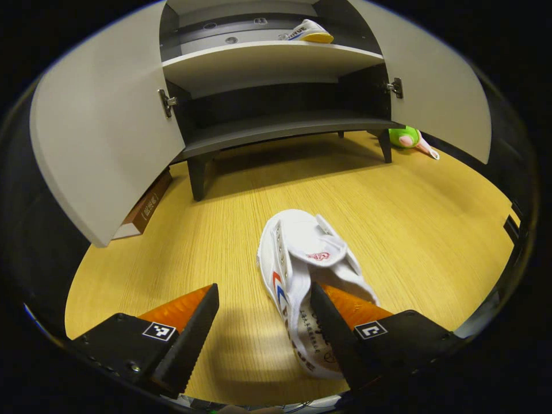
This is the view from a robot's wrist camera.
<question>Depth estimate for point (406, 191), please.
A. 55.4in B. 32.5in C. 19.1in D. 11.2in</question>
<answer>D. 11.2in</answer>
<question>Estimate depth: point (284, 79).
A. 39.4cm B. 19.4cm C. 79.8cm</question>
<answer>A. 39.4cm</answer>
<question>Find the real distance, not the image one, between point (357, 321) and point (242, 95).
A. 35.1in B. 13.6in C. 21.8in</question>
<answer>C. 21.8in</answer>
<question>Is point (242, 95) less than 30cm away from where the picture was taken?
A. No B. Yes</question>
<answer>A. No</answer>
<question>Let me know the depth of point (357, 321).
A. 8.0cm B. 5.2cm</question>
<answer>A. 8.0cm</answer>
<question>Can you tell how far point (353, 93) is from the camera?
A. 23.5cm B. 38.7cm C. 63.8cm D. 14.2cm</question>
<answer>B. 38.7cm</answer>
